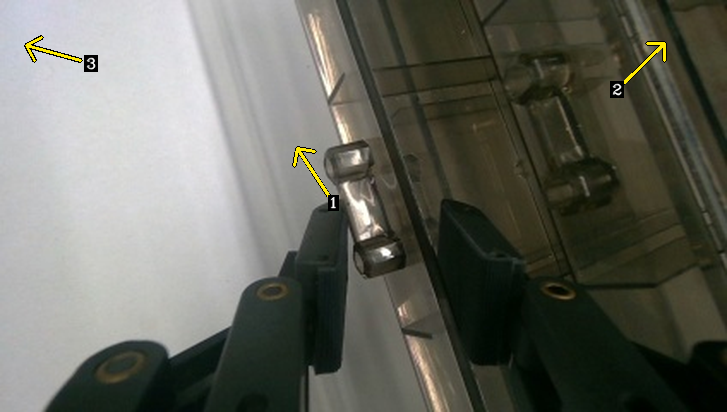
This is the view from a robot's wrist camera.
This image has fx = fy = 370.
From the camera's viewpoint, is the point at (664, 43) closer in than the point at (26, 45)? yes
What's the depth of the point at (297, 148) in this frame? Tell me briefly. About 5.8 in.
